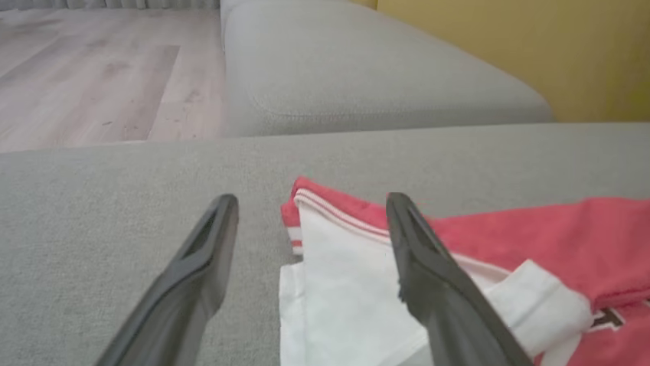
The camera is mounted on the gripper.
Operator: dist pixel (560,98) to the sofa at (588,1)? Use cm. Leave out the unit.
Robot: 16.5
Operator: dist pixel (140,75) to pixel (164,292)? Use cm. Leave out the unit.
Robot: 181.8
Operator: dist pixel (460,120) to pixel (289,155)? Use cm. Leave out the unit.
Robot: 36.0
Operator: dist pixel (490,201) to pixel (548,269)? Use cm. Leave out the unit.
Robot: 7.0
Operator: Which one is more distant from the lens: pixel (560,98) or pixel (140,75)?
Robot: pixel (140,75)
